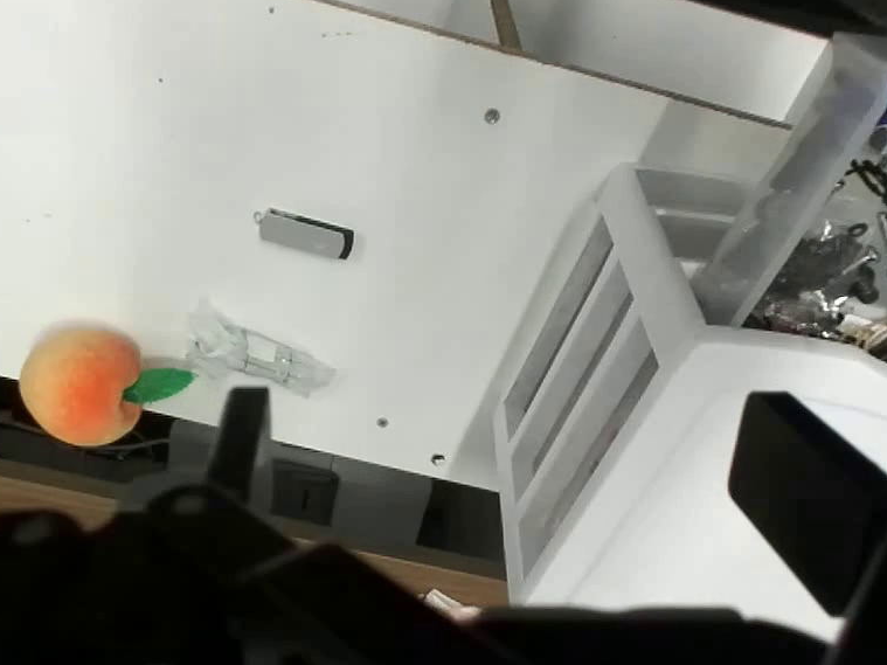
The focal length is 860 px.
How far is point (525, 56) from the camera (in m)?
0.443
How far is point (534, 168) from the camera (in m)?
0.475
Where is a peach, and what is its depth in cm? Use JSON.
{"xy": [80, 386], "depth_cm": 51.6}
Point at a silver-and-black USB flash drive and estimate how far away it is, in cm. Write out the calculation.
Pixel: (307, 235)
Edge pixels: (254, 220), (352, 247)
Span in pixels = sqrt((352 - 254)^2 + (247 - 220)^2) = 102 px
Physical span: about 6.0 cm
Depth = focal length * physical span / span in pixels = 860 * 6.0 / 102 = 50.6 cm
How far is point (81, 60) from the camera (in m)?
0.461
